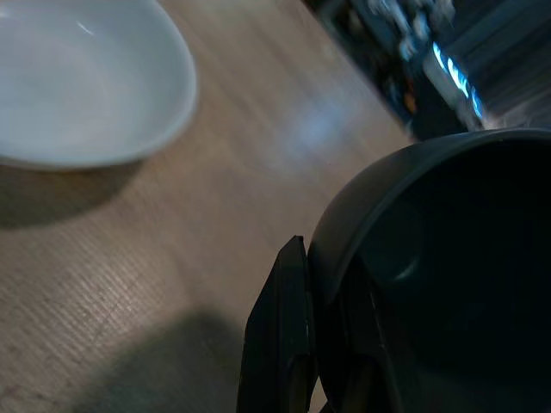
Is the black bowl @ (x=448, y=285) less than 3 inches out from the lens? Yes or no?
no
Is the spot at pixel (x=359, y=84) less than 27 inches out from the lens? Yes or no?
yes
Is the spot at pixel (x=280, y=125) less than 5.4 inches out from the lens? Yes or no?
no
Is the spot at pixel (x=281, y=131) less than 20 inches out from the lens? Yes or no?
yes
